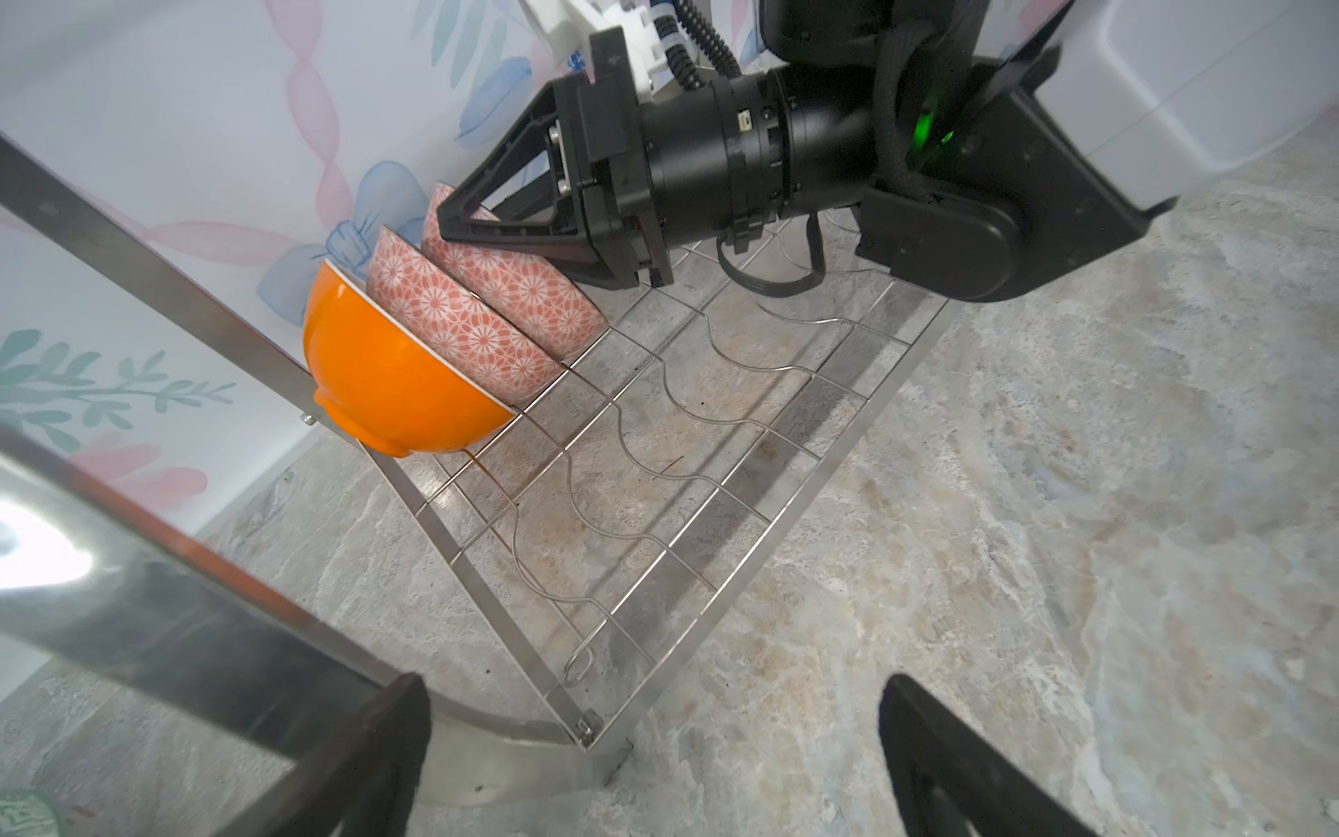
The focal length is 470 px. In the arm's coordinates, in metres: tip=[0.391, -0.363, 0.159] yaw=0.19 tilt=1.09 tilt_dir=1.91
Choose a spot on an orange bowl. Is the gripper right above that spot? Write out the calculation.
Orange bowl: pixel (392, 393)
Where the gripper would land: (741, 742)
Offset right in the picture ≈ -0.136 m
Offset up in the picture ≈ 0.126 m
Picture right, in the arm's axes = (cos(yaw), sin(yaw)) = (cos(0.19), sin(0.19)) = (0.982, 0.189)
Picture up, in the arm's axes = (-sin(yaw), cos(yaw)) = (-0.189, 0.982)
Move = offset right × picture right + offset up × picture up = -0.136 × (0.982, 0.189) + 0.126 × (-0.189, 0.982) = (-0.157, 0.098) m
Target = tip + move = (0.391, -0.363) + (-0.157, 0.098) = (0.234, -0.265) m
Length of the move = √((-0.157)² + 0.098²) = 0.185 m
Lined up (within 0.02 m)? 0.185 ≥ 0.02, so no
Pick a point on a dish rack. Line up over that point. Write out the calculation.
Dish rack: pixel (607, 521)
Where the gripper would land: (741, 742)
Offset right in the picture ≈ -0.068 m
Offset up in the picture ≈ 0.106 m
Picture right, in the arm's axes = (cos(yaw), sin(yaw)) = (cos(0.19), sin(0.19)) = (0.982, 0.189)
Picture up, in the arm's axes = (-sin(yaw), cos(yaw)) = (-0.189, 0.982)
Move = offset right × picture right + offset up × picture up = -0.068 × (0.982, 0.189) + 0.106 × (-0.189, 0.982) = (-0.087, 0.091) m
Target = tip + move = (0.391, -0.363) + (-0.087, 0.091) = (0.304, -0.272) m
Length of the move = √((-0.087)² + 0.091²) = 0.126 m
Already lined up (within 0.02 m)? 0.126 ≥ 0.02, so no
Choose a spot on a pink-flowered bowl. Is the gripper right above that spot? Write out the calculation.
Pink-flowered bowl: pixel (448, 318)
Where the gripper would land: (741, 742)
Offset right in the picture ≈ -0.106 m
Offset up in the picture ≈ 0.154 m
Picture right, in the arm's axes = (cos(yaw), sin(yaw)) = (cos(0.19), sin(0.19)) = (0.982, 0.189)
Picture up, in the arm's axes = (-sin(yaw), cos(yaw)) = (-0.189, 0.982)
Move = offset right × picture right + offset up × picture up = -0.106 × (0.982, 0.189) + 0.154 × (-0.189, 0.982) = (-0.133, 0.131) m
Target = tip + move = (0.391, -0.363) + (-0.133, 0.131) = (0.258, -0.232) m
Length of the move = √((-0.133)² + 0.131²) = 0.187 m
Lined up (within 0.02 m)? 0.187 ≥ 0.02, so no
